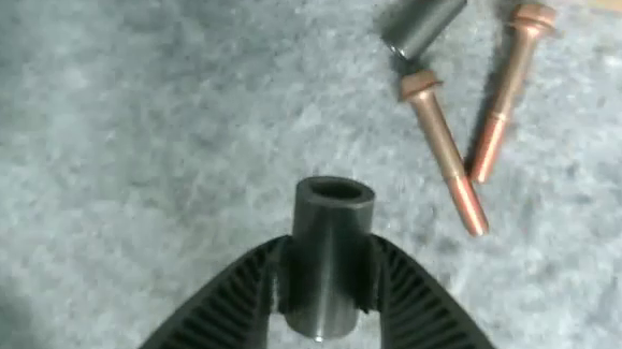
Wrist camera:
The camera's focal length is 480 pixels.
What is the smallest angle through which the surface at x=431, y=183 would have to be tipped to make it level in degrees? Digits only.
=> 0
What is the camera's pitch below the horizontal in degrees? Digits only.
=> 78
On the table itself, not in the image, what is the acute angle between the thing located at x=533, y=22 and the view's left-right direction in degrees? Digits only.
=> 70
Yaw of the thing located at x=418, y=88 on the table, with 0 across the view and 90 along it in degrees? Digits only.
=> 63
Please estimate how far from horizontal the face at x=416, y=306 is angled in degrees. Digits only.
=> 72
